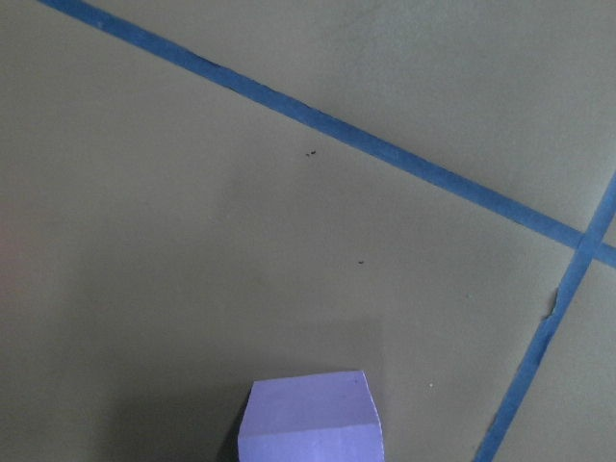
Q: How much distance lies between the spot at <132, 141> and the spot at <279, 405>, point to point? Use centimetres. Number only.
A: 15.3
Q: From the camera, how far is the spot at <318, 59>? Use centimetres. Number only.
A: 23.3
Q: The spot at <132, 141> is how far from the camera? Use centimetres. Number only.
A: 23.4
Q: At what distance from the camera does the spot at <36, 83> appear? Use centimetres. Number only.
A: 23.2
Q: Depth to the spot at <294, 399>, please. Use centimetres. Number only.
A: 21.5
